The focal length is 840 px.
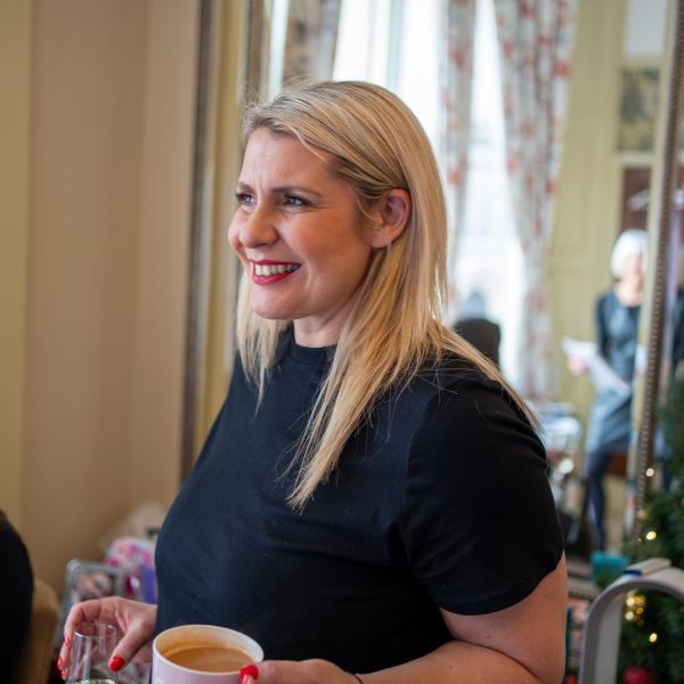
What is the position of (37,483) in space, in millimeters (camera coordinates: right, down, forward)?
(-862, 401, 2387)

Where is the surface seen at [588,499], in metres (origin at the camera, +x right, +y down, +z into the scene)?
(0.67, 0.43, 2.29)

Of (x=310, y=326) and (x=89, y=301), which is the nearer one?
(x=310, y=326)

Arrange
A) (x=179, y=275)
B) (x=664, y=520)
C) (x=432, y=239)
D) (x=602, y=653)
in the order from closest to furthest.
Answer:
(x=432, y=239) → (x=602, y=653) → (x=664, y=520) → (x=179, y=275)

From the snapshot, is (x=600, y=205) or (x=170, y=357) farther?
(x=170, y=357)

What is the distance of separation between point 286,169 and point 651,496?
114cm

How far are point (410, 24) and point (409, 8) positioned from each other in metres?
0.05

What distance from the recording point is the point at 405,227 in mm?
1053

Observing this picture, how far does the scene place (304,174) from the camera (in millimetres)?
1002

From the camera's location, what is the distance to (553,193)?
7.34 feet

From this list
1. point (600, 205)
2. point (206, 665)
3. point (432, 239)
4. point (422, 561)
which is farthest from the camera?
point (600, 205)

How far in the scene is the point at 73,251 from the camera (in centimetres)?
242

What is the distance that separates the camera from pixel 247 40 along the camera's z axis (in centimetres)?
262

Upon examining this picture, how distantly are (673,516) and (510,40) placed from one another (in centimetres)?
133

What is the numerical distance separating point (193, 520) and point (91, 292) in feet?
5.22

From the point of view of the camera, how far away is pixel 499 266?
232 cm

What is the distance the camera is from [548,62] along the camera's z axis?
2.23 meters

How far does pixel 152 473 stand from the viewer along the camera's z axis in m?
2.85

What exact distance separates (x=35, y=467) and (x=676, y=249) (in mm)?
1824

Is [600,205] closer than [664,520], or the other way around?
[664,520]

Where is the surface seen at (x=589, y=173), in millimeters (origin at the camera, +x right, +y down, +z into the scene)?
(645, -437, 2195)

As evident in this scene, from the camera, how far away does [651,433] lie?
2209mm

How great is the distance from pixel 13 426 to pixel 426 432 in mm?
1588
